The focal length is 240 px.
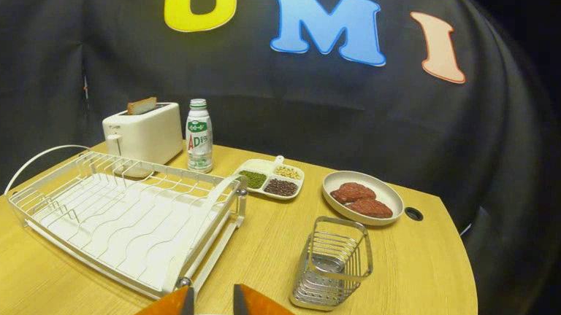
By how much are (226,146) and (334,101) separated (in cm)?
36.2

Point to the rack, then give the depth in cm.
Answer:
[131, 222], 32.3 cm

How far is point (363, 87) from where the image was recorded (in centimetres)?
65.5

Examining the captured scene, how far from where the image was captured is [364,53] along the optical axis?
2.007ft

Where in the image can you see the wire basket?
(331,262)

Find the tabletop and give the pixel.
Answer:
(401,302)

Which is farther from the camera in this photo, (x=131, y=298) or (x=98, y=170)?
(x=98, y=170)

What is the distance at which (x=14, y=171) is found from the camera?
441 millimetres

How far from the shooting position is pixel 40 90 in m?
0.50

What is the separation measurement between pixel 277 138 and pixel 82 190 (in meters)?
0.57

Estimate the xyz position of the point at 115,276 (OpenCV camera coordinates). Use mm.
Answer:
(-201, 170, 212)

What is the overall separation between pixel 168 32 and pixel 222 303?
86.2cm

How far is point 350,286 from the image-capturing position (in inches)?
9.02

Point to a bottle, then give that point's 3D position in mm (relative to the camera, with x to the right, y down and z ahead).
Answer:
[199,135], at (-170, -59, 495)

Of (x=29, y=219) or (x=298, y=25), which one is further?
(x=298, y=25)

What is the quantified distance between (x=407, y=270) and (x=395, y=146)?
1.539 feet

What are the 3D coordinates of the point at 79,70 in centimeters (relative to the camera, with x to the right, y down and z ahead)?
(-75.1, -46.5, 65.4)

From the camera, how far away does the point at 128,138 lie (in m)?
0.42

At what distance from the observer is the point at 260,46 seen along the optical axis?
646 mm

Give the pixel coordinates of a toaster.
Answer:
(142, 131)

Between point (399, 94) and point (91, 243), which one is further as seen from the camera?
point (399, 94)

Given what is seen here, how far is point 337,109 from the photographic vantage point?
69.1 cm
